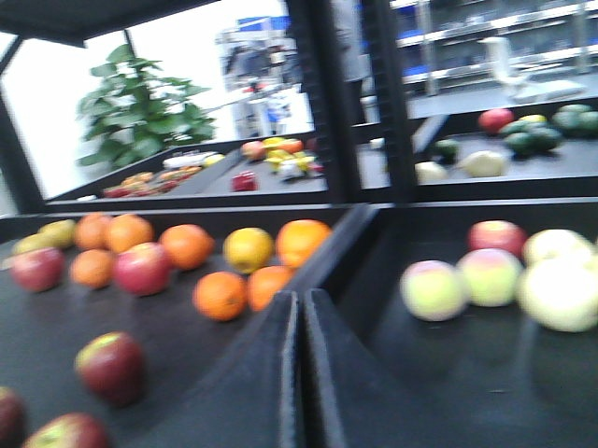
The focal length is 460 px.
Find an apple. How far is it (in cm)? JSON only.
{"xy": [110, 363], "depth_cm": 54.2}
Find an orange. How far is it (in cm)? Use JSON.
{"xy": [188, 243], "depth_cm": 89.5}
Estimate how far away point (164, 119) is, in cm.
275.9
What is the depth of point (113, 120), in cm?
271.0
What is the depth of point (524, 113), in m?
1.411
